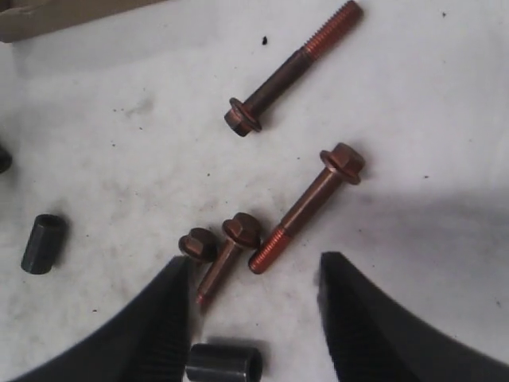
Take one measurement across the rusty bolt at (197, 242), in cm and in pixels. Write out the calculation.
Actual size ≈ 1.8 cm
Endpoints: (186, 235), (216, 255)
Apparent size = √((216 − 186)² + (255 − 235)²) = 36 px
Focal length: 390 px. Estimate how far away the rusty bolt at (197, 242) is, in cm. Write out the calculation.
Distance from the camera = focal length × actual size / apparent size = 390 × 1.8 / 36 = 19.5 cm
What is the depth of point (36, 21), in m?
0.238
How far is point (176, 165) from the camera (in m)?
0.210
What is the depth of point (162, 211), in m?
0.215
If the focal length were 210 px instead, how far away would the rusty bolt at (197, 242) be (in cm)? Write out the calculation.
Distance from the camera = focal length × actual size / apparent size = 210 × 1.8 / 36 = 10.5 cm
